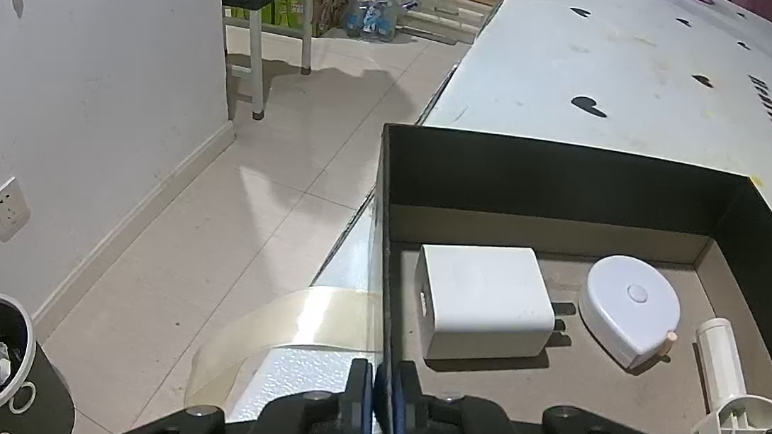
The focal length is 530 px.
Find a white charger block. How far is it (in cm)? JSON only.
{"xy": [482, 299], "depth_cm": 20.4}
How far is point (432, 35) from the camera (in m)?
2.09
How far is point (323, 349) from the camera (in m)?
0.21
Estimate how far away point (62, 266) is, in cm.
97.8
